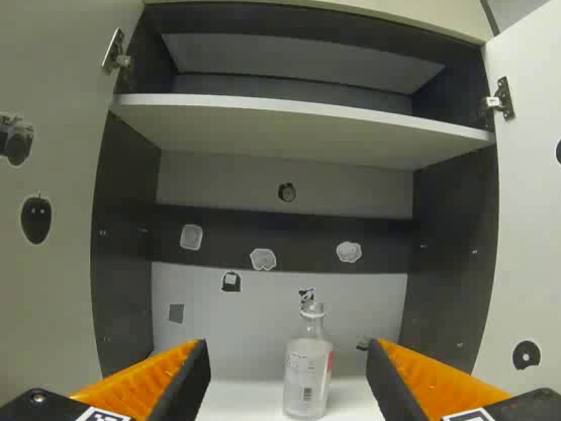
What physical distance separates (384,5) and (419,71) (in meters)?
0.193

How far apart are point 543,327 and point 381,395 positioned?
25.4cm

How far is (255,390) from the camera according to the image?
0.442 meters

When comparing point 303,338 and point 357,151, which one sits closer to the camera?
point 303,338

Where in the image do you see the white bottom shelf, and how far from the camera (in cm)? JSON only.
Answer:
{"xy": [251, 414], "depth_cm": 36.3}

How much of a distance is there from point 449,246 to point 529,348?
24.1cm

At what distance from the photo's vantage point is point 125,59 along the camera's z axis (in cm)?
30.1

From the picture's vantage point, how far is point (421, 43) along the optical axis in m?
0.378

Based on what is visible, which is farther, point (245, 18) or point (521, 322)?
point (245, 18)

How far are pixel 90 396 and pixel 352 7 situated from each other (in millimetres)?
457

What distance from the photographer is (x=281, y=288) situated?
56.9 centimetres

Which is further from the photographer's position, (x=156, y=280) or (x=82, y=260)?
(x=156, y=280)

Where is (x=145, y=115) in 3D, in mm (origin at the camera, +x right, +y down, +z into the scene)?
(-172, -134, 366)

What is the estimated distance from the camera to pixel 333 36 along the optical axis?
1.320ft

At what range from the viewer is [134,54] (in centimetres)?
33.6

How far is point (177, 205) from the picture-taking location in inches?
22.38

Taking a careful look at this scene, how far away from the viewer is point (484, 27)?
1.103 feet

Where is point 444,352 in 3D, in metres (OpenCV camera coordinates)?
(0.250, 0.252, 0.408)
